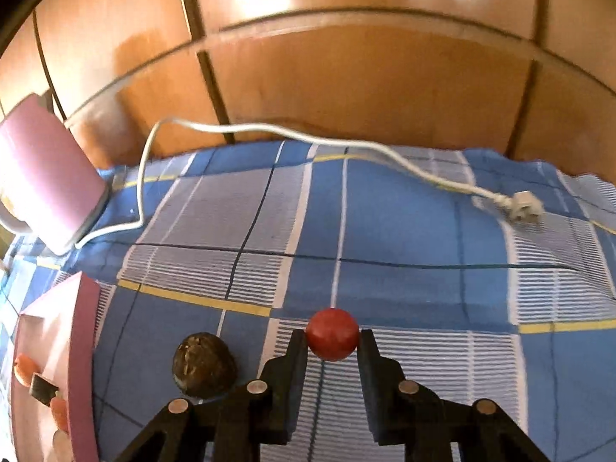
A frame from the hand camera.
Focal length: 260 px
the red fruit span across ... 23 mm
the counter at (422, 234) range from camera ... 189 mm
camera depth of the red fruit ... 104 mm
